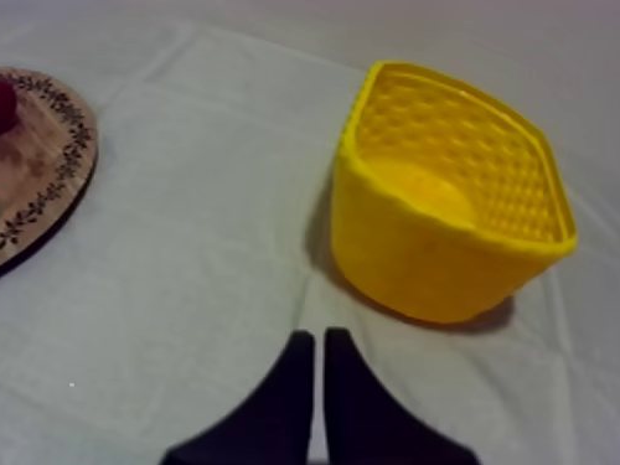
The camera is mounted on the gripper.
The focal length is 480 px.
> Camera-to-point (165, 418) range?
approx. 10.0 inches
> Is point (595, 205) farther from the camera than point (96, 423)?
yep
> How far is point (525, 217) from me, looking through this camera?
approx. 15.3 inches
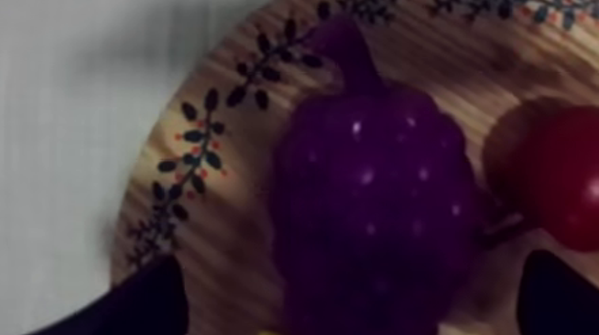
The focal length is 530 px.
> Camera-to-point (126, 49) range?
approx. 8.1 inches
> Is point (16, 334) farther from the camera than point (560, 236)?
yep
> How far is point (117, 182) from me, looking through this camera?
approx. 8.3 inches
